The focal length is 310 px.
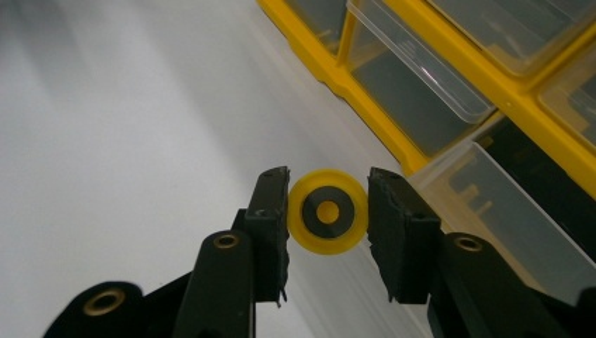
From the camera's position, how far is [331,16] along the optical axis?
0.249 meters

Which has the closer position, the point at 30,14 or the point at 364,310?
the point at 364,310

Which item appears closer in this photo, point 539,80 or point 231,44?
point 539,80

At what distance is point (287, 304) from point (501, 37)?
201 mm

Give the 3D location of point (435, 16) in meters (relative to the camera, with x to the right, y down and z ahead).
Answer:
(0.075, -0.083, 0.165)

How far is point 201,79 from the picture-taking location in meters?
0.288

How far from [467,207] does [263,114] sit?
6.96 inches

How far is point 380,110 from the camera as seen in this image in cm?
25.4

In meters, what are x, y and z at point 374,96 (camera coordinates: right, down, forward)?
(0.064, -0.060, 0.253)

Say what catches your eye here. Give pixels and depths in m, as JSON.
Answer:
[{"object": "pulled-out drawer", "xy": [491, 204], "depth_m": 0.170}]

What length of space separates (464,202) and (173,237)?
0.666ft

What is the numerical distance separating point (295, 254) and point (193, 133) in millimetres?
135

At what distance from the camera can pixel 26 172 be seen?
0.801 feet

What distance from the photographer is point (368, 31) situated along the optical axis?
221mm

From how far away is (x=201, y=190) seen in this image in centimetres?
24.4

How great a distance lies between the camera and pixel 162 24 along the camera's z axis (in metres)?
0.315

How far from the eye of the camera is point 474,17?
0.150 m

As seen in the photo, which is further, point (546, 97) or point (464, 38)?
point (464, 38)
